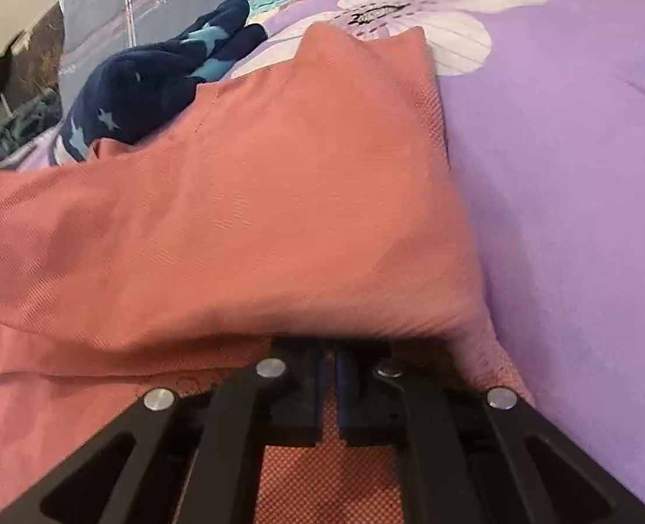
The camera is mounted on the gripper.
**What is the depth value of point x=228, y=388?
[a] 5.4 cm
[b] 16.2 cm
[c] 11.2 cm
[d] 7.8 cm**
d

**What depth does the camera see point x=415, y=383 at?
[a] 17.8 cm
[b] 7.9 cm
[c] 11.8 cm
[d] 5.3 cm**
b

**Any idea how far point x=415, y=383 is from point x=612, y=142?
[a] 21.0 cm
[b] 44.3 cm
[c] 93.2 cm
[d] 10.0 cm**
d

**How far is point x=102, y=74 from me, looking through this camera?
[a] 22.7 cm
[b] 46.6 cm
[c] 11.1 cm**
a

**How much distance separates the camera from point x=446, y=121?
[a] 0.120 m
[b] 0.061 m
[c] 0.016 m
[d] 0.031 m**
a

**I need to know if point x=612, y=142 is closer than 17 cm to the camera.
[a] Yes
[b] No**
a

